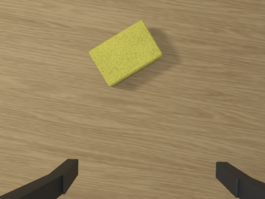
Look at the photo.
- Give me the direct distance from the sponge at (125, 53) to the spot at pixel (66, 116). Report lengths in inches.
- Just about 5.2 inches.
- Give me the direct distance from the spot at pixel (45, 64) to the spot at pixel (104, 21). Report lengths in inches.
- Just about 4.4 inches.
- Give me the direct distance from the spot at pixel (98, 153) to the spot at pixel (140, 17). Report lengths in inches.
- Just about 8.5 inches.
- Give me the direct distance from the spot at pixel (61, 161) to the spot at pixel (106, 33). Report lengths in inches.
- Just about 8.2 inches.
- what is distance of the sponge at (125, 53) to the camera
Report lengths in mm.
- That's 233 millimeters.
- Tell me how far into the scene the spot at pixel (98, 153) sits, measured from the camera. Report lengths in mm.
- About 268 millimeters.
